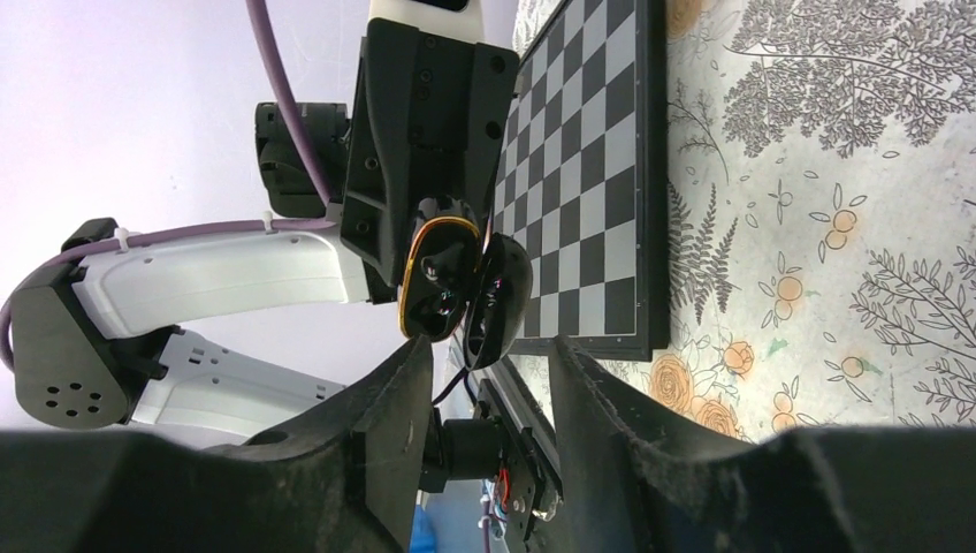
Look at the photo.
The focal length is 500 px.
Measured from the fingertips, the floral-printed cloth @ (822, 98) is 18.7 centimetres away.
